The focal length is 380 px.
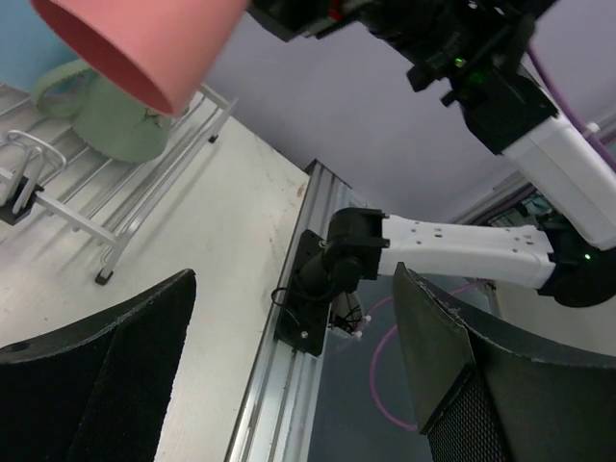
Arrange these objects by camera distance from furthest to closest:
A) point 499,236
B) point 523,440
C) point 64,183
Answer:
point 499,236 > point 64,183 > point 523,440

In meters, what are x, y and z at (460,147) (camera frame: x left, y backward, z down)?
(-0.272, -0.693, -0.160)

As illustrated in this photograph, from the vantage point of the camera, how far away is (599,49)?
554 mm

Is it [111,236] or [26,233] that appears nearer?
[111,236]

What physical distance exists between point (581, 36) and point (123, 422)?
0.717 metres

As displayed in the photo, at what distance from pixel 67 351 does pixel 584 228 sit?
0.439 meters

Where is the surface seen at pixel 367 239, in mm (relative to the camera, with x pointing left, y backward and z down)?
(-62, -438, 6)

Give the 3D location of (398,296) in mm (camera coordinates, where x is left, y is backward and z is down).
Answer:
(-34, -149, 25)

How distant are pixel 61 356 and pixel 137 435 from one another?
0.154 ft

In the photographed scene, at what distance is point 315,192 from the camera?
704 millimetres

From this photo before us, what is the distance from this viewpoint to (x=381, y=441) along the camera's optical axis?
1.631 ft

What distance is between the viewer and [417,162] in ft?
2.378

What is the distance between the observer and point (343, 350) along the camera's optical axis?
537mm

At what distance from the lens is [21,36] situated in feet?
1.099

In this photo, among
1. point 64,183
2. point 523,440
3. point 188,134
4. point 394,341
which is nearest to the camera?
point 523,440

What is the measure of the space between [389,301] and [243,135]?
39.6 cm

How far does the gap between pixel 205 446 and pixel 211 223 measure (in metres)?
0.268

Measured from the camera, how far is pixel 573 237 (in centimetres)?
40.6

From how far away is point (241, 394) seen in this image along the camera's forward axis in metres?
0.411

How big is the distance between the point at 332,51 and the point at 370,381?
522 millimetres

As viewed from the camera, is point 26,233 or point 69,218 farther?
point 26,233

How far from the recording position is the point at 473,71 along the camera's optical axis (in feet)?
0.940

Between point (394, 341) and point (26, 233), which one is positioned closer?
point (26, 233)
